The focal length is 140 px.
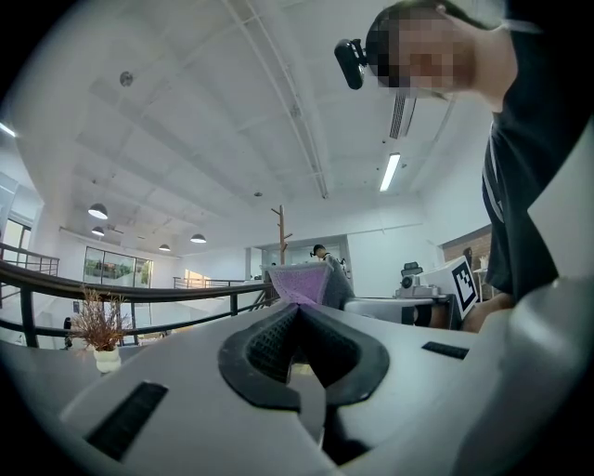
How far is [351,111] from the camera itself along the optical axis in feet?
6.011

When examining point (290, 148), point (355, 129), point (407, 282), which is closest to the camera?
point (407, 282)

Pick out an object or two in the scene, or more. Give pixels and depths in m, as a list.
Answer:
- cloth (303,283): 0.149 m

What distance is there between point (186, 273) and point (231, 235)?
10.959 ft

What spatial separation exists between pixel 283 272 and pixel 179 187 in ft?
16.734

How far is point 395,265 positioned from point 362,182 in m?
2.570

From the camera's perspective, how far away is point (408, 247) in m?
3.421

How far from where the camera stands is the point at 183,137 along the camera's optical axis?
81.49 inches

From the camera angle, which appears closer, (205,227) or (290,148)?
(290,148)

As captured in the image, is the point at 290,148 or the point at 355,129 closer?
the point at 355,129

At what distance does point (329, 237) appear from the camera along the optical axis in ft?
13.722

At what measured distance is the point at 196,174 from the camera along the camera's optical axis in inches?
123.75

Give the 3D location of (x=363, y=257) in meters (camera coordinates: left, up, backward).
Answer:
(-1.914, -0.628, -3.790)

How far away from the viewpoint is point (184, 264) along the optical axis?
18.689 feet

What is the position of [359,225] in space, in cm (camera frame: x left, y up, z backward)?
(-186.2, 28.8, -394.7)

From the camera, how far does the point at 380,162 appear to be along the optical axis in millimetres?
2940

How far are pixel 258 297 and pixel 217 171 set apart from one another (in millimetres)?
3723

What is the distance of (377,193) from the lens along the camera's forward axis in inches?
155.45
